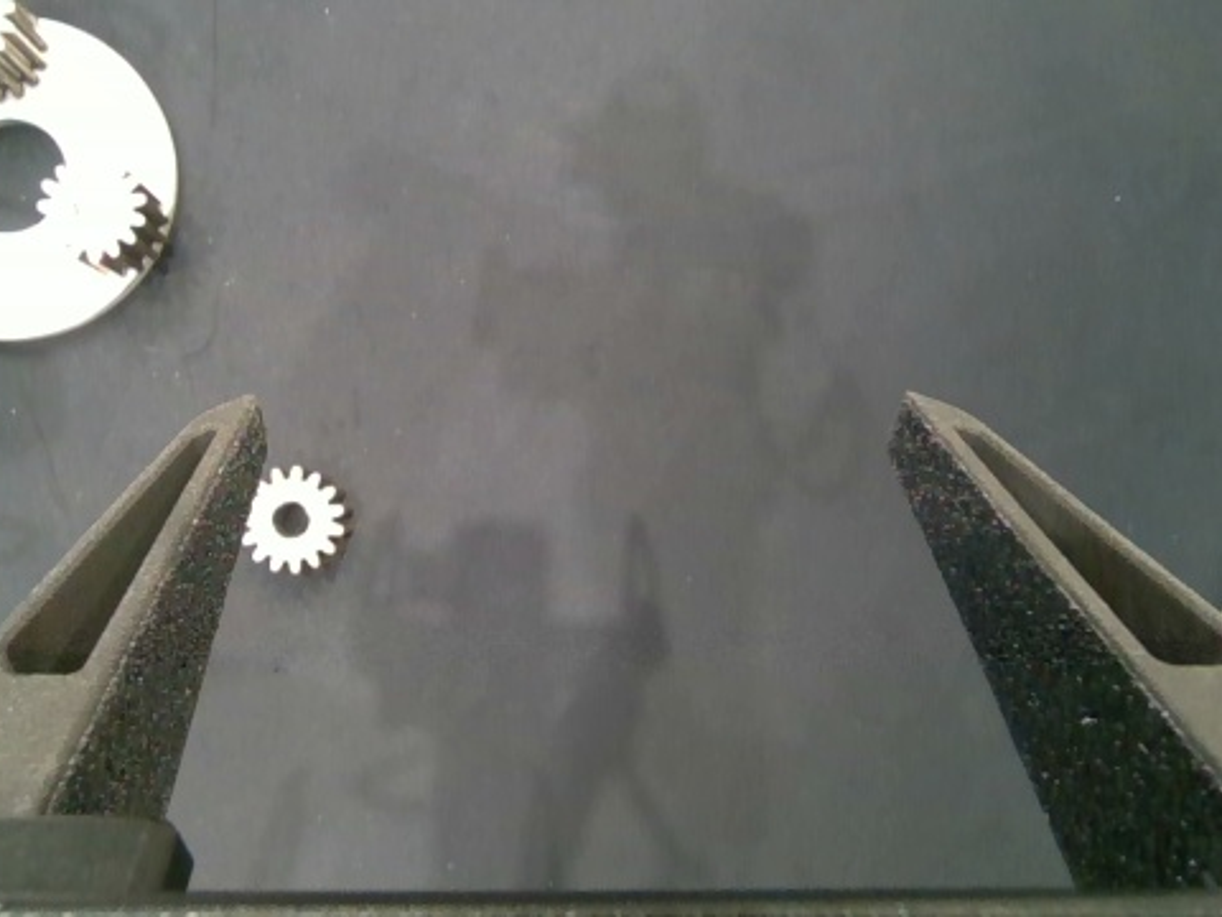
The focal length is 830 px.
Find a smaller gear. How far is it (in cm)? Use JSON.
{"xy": [296, 531], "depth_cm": 33.8}
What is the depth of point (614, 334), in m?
0.356
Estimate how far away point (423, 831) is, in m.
0.344
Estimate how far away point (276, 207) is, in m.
0.355
